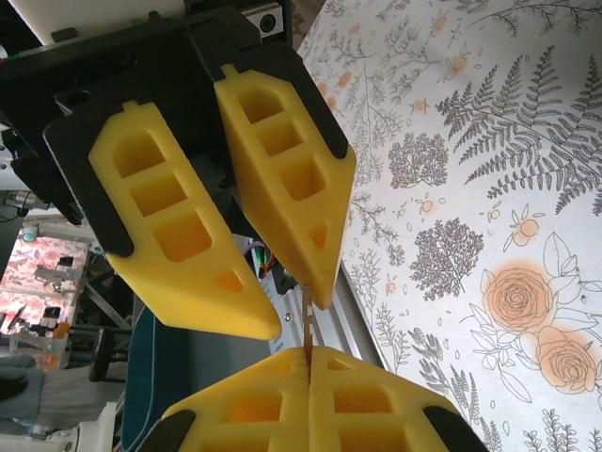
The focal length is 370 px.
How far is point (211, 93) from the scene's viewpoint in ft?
0.342

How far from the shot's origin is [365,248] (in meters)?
0.340

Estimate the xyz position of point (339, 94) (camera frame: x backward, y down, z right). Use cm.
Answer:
(-44.4, -15.9, 4.3)

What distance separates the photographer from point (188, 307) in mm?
85

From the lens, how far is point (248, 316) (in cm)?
8.2

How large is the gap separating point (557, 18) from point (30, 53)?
0.295 m

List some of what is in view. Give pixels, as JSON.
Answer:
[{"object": "key", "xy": [306, 325]}]

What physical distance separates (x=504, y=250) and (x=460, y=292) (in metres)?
0.041

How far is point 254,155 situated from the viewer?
0.306 feet

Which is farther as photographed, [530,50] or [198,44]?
[530,50]

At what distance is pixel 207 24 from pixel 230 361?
0.481m

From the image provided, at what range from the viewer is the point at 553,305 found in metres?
0.202

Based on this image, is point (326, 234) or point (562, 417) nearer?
point (326, 234)

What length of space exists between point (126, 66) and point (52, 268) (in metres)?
2.917

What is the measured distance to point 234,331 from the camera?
0.090 metres

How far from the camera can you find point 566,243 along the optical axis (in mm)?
204

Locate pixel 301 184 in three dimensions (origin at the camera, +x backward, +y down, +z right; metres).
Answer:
(-0.101, -0.011, -0.001)

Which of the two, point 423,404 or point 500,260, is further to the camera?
point 500,260
